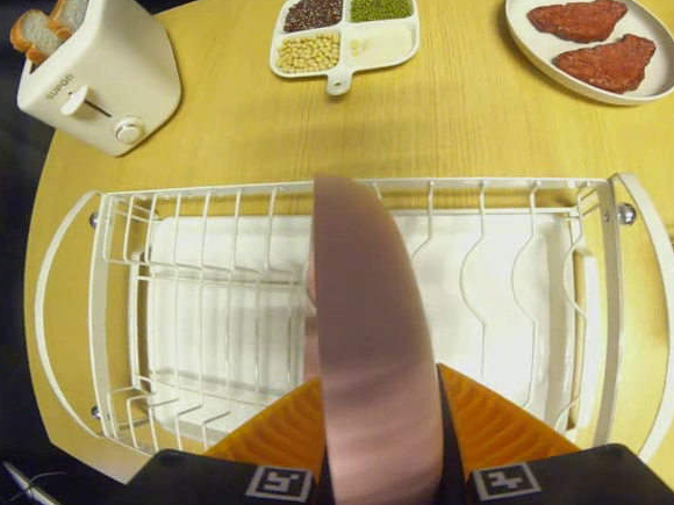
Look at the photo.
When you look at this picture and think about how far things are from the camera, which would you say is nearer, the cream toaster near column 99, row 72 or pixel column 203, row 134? It looks like the cream toaster near column 99, row 72 is nearer.
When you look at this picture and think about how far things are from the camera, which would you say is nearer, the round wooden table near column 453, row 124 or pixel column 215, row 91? It looks like the round wooden table near column 453, row 124 is nearer.
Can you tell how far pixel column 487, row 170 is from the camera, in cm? That's 28.5cm.
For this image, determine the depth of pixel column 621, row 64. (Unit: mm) 247mm from the camera.
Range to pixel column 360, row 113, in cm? Somewhere near 32.8cm.
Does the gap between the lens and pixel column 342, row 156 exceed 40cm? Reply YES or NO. NO.
